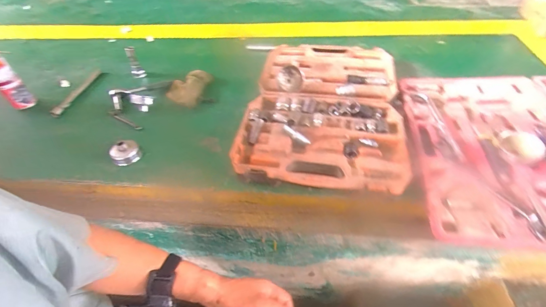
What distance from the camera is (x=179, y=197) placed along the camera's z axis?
2.235ft

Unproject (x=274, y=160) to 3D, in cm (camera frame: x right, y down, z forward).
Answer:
(0.3, 1.6, 61.8)

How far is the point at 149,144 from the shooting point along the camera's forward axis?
752 millimetres

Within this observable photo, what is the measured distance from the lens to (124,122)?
2.681 feet

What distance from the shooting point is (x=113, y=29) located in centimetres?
124.9

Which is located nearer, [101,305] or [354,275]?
[101,305]

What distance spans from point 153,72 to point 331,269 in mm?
884

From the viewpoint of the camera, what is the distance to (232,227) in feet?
2.126

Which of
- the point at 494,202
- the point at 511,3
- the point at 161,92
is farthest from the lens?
the point at 511,3

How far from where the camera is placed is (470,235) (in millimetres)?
526

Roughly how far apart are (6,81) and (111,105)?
0.958 feet

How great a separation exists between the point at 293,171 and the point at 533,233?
45.2 centimetres

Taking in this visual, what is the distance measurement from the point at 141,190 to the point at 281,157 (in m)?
0.361

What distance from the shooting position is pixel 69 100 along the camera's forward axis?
897 millimetres

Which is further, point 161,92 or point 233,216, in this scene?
point 161,92

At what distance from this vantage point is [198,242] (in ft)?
2.340

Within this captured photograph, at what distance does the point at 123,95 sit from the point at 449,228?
938 millimetres

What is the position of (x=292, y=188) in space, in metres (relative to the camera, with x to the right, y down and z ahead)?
(0.044, 0.079, 0.618)

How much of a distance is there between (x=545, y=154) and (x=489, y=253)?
234 mm

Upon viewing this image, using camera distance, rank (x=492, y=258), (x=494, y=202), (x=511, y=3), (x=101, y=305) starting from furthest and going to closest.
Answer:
(x=511, y=3) → (x=492, y=258) → (x=494, y=202) → (x=101, y=305)

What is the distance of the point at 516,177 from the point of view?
57.2 cm

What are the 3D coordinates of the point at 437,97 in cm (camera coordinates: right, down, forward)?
(45.5, -15.7, 76.6)
